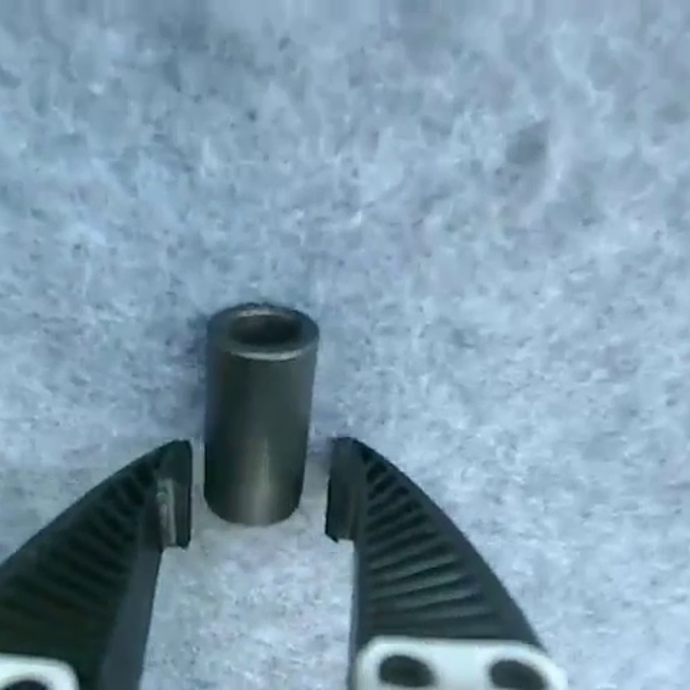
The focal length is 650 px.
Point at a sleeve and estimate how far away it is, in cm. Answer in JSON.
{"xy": [260, 410], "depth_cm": 10.4}
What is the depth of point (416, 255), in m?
0.10
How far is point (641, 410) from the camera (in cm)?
11.7
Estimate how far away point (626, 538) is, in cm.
13.1
